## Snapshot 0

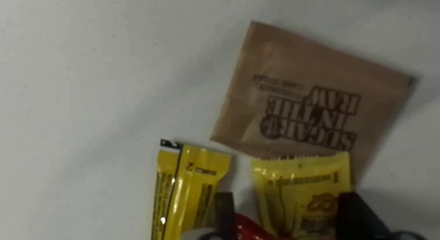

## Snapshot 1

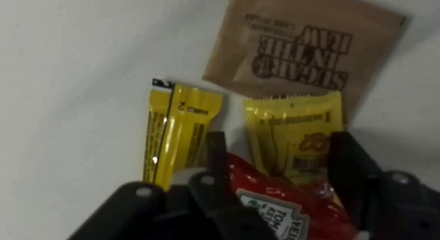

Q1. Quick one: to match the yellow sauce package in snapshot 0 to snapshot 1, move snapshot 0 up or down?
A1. Up

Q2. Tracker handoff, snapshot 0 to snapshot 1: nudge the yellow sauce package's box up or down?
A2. Up

